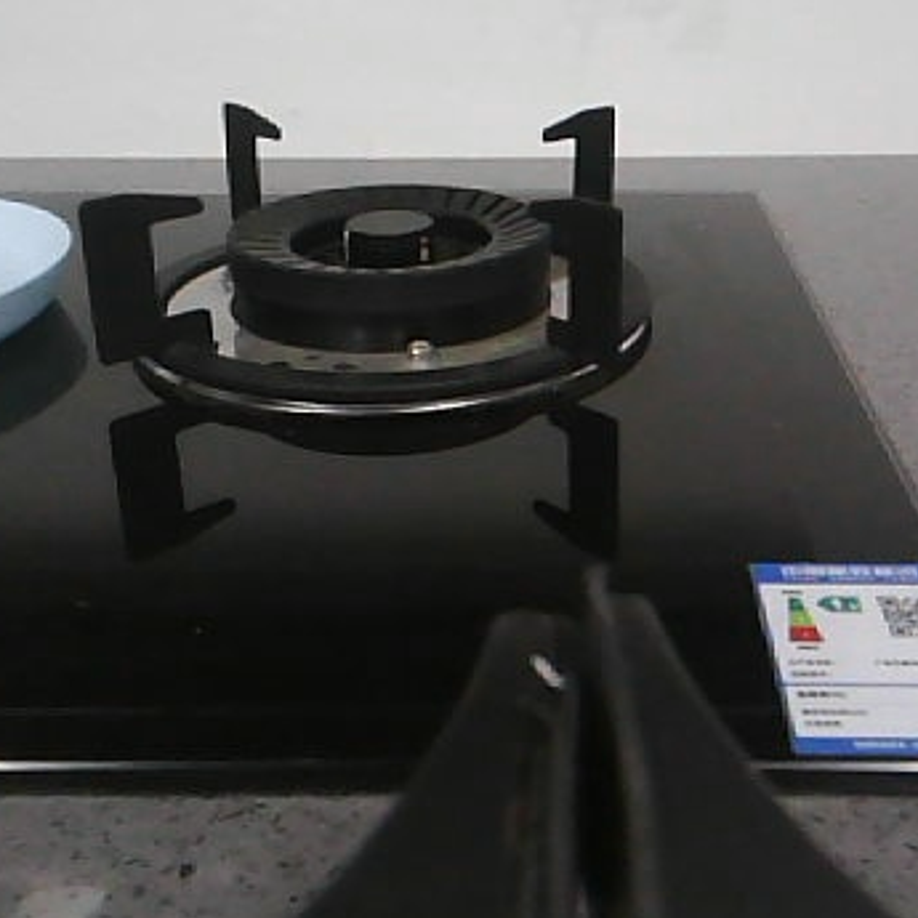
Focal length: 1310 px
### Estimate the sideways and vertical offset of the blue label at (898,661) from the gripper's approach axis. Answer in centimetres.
To line the gripper up with the blue label at (898,661) in its own frame, it should move 6.6 centimetres right and 8.1 centimetres down.

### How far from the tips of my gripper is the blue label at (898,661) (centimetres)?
The blue label at (898,661) lies roughly 16.6 centimetres from the fingertips.

